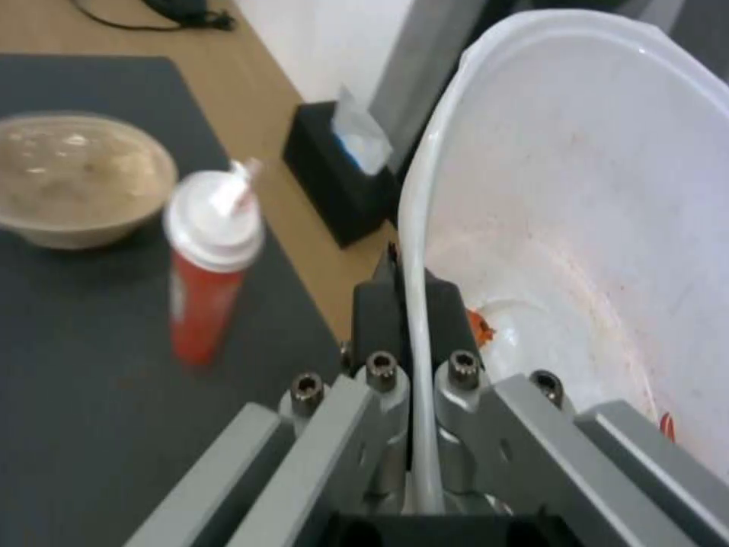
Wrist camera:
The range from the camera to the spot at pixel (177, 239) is 13 inches.
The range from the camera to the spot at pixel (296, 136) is 27 inches.
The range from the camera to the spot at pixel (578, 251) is 8 inches.
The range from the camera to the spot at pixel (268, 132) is 30 inches.
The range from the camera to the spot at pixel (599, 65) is 7 inches.
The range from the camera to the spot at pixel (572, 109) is 7 inches.
